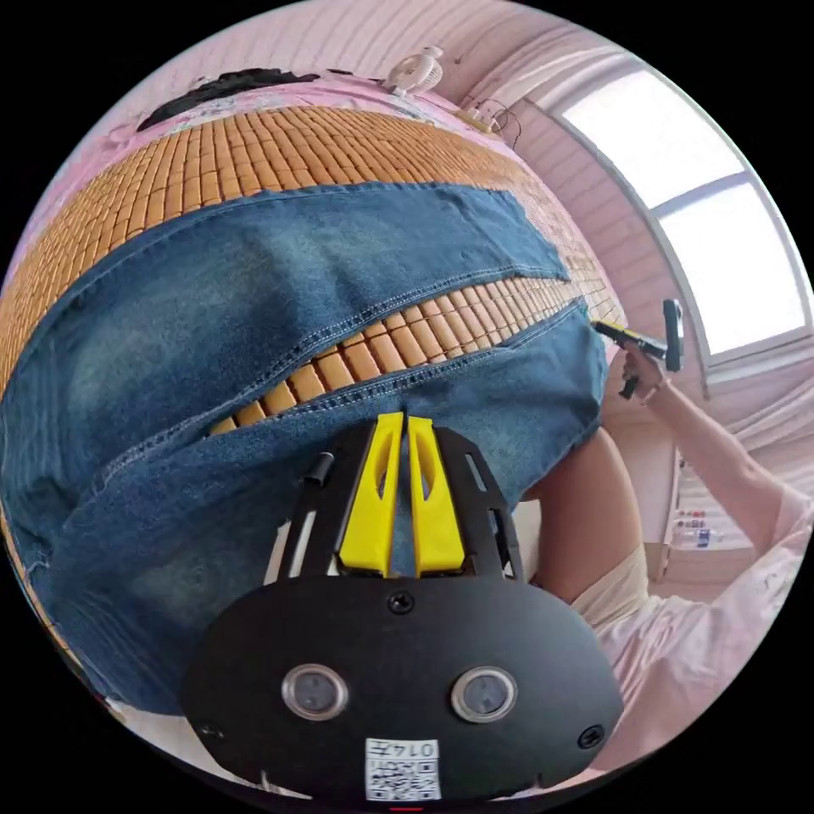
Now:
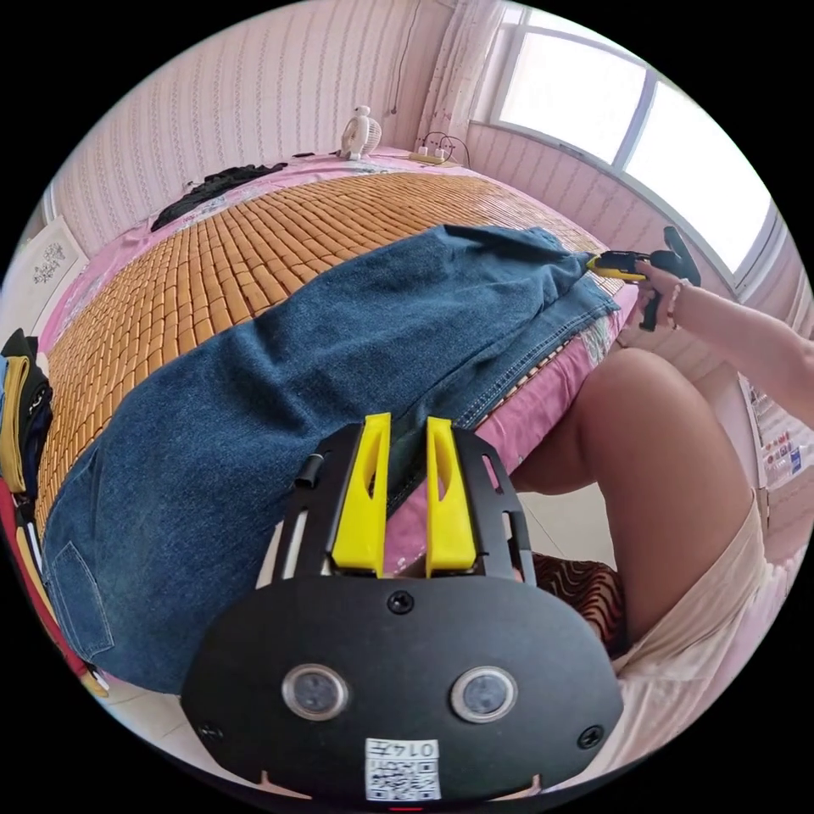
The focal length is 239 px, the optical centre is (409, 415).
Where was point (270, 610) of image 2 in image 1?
on the gripper
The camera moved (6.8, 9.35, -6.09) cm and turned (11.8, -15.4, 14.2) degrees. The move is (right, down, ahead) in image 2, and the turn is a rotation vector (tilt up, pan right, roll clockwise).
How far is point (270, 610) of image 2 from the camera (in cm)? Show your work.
In image 1: it moves with the camera, so can't triangulate
Depth ≈ 4.0 cm
